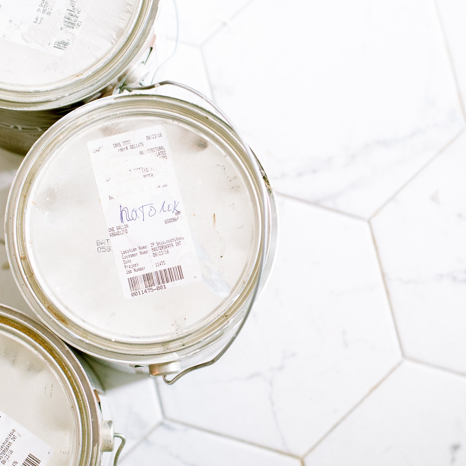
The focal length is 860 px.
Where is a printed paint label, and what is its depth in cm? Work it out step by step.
Pixel: (144, 212)
Edge pixels: (124, 133), (164, 289)
Span in pixels = √((164 − 124)² + (289 − 133)²) = 161 px
True span ≈ 9.6 cm
Depth = focal length × true span ÷ span in pixels = 860 × 9.6 ÷ 161 = 51.3 cm
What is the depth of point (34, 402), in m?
0.52
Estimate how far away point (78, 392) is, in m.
0.52
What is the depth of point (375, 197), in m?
0.70
